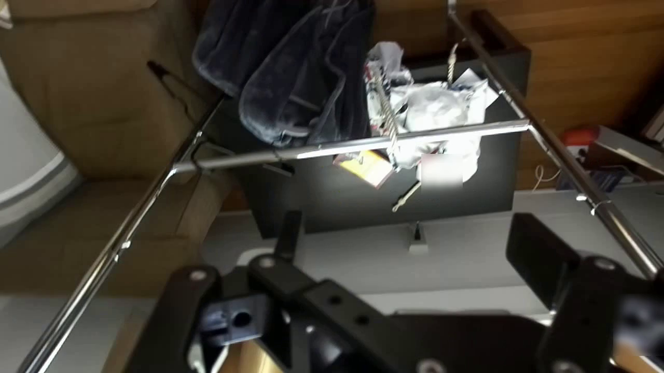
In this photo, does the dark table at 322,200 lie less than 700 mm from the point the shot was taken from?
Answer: No.
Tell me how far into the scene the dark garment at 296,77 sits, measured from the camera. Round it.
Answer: 94 cm.
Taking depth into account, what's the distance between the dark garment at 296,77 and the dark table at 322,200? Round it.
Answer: 61 cm.
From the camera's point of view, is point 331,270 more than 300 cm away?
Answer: No.
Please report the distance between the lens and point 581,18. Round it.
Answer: 137 cm.
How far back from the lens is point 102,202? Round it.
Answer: 119 cm.
